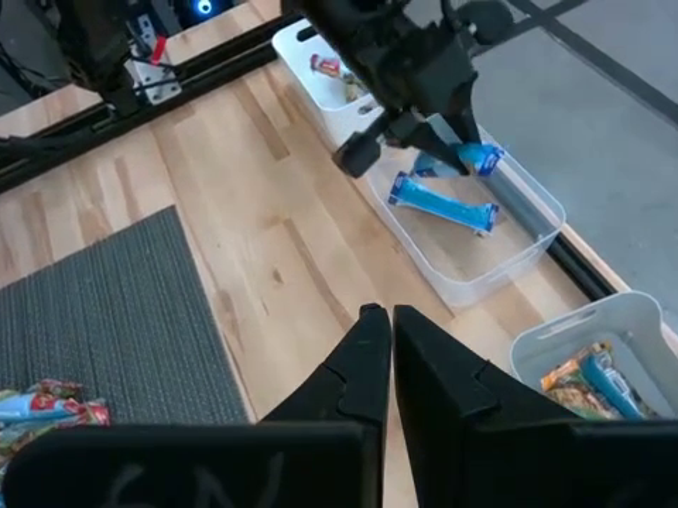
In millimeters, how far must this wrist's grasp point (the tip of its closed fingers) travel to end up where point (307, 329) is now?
412

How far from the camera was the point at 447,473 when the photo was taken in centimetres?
6.8

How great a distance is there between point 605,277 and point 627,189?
3.916ft

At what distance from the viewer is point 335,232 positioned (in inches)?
22.34

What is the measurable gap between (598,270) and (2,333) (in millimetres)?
706

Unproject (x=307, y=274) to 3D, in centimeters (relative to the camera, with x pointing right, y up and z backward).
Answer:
(-3.7, -2.4, -54.6)

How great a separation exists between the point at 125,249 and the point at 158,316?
12.3 centimetres

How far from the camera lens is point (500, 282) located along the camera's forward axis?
18.96 inches

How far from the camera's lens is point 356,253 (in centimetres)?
54.7

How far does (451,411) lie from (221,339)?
0.49 m

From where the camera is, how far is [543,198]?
1.495 ft

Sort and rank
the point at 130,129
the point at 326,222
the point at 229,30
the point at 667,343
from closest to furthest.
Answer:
the point at 667,343, the point at 326,222, the point at 130,129, the point at 229,30

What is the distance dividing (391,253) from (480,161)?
0.18 metres

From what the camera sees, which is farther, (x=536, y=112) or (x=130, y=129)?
(x=536, y=112)

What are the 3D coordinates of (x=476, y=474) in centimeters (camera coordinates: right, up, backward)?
(1.7, -2.8, -5.7)

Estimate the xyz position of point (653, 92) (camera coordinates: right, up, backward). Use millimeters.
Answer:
(1133, 583, -1603)

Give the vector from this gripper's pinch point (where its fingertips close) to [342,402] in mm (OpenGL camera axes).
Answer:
(-14, -2, 46)

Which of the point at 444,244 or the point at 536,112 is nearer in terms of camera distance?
the point at 444,244

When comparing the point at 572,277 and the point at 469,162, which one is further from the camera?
the point at 572,277

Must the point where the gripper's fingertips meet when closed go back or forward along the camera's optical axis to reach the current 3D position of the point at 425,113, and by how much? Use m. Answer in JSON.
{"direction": "forward", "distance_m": 0.235}

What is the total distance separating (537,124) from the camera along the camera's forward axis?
162.6cm

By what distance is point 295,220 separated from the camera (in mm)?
587

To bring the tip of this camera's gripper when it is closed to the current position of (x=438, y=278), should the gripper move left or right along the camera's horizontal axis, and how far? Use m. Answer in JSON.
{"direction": "right", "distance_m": 0.085}

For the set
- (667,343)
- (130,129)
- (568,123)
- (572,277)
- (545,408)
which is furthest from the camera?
(568,123)

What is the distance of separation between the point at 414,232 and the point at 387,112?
0.623ft

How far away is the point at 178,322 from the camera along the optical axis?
546 mm

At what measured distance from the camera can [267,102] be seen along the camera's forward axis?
27.79 inches
